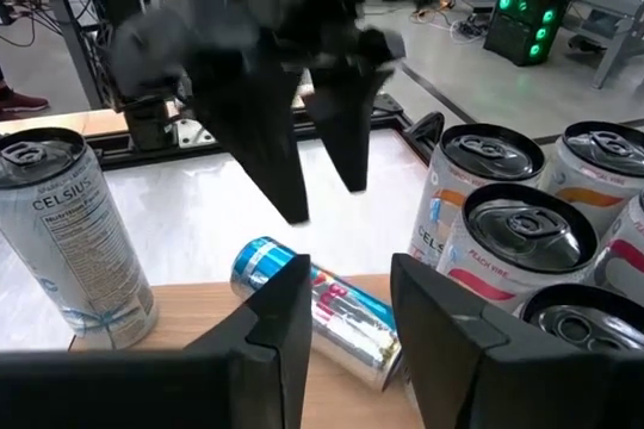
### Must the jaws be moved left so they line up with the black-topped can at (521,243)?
nope

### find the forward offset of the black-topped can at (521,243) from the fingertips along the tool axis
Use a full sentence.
Looking down the gripper's axis, the fingertips are behind the black-topped can at (521,243) by 1.8 in.

